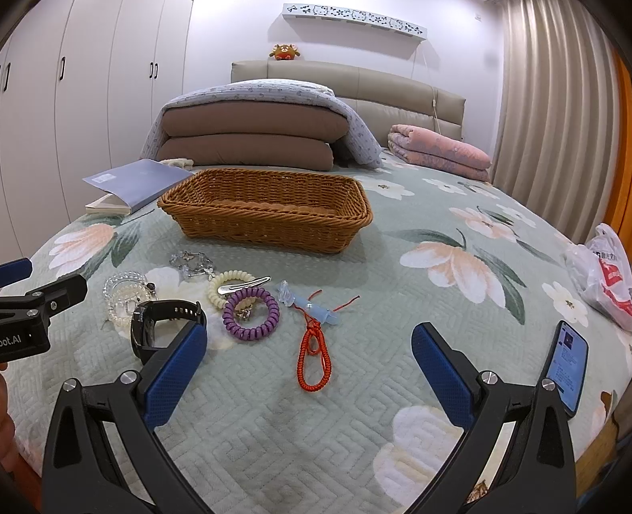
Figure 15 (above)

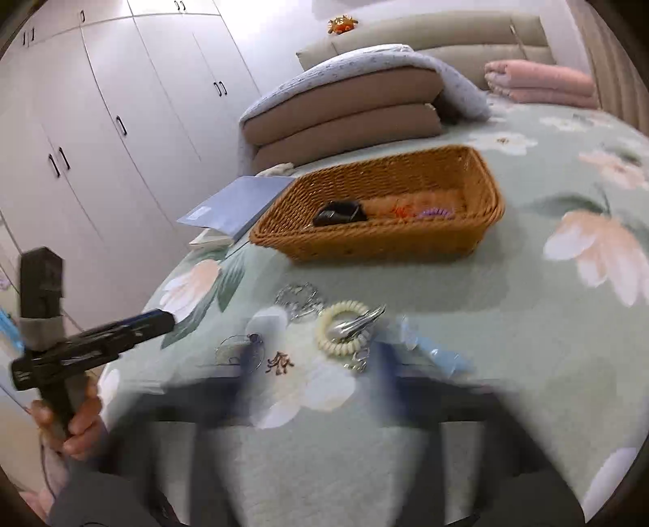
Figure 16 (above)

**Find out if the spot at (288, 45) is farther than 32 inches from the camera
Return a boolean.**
true

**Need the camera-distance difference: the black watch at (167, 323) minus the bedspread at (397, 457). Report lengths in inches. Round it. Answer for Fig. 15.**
3

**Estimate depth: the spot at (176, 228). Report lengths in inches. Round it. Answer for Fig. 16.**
47

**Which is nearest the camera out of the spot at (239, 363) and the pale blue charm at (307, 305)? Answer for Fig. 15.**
spot at (239, 363)

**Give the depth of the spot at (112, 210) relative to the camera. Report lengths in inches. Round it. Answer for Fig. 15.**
15

